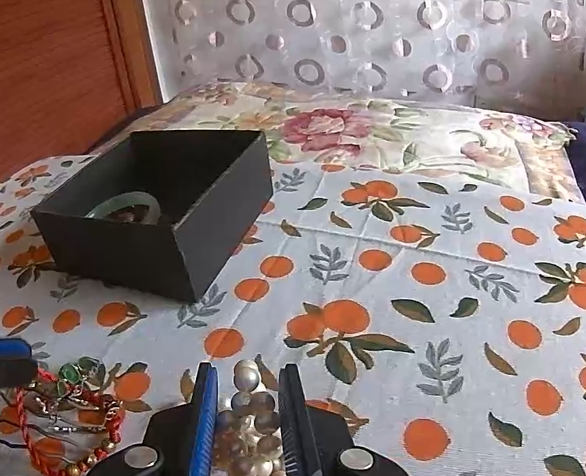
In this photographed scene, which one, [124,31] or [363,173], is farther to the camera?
[124,31]

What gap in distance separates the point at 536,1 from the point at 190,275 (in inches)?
81.69

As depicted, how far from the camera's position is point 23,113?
0.920 metres

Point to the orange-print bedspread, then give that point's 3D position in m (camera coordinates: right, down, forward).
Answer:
(454,333), at (0.088, 0.049, 0.210)

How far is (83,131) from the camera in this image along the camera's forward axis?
45.60 inches

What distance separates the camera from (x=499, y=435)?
15.8cm

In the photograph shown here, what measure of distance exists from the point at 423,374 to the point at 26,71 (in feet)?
3.859

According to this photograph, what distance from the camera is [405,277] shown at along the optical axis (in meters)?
0.248

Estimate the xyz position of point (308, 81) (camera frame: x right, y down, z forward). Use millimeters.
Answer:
(95, -826, 2105)

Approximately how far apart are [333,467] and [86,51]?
1.372 meters

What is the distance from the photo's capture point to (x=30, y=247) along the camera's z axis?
31.1cm

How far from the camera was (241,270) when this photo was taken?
0.265 metres

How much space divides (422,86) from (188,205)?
1914mm

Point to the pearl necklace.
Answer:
(261, 469)

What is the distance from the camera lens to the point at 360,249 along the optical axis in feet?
0.895

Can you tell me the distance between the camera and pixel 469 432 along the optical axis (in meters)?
0.162

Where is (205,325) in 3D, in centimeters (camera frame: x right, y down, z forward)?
(-4.9, 4.9, 22.8)

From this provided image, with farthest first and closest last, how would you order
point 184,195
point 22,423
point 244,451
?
point 184,195
point 22,423
point 244,451

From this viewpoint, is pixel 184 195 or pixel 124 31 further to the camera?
pixel 124 31
